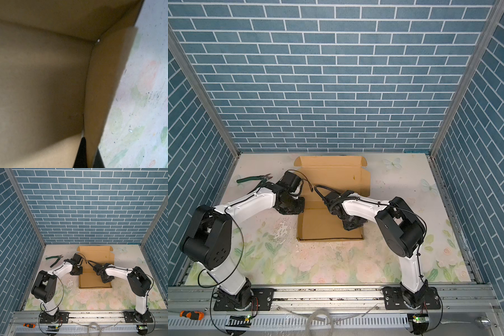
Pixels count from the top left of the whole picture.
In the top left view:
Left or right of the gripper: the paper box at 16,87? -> Left.
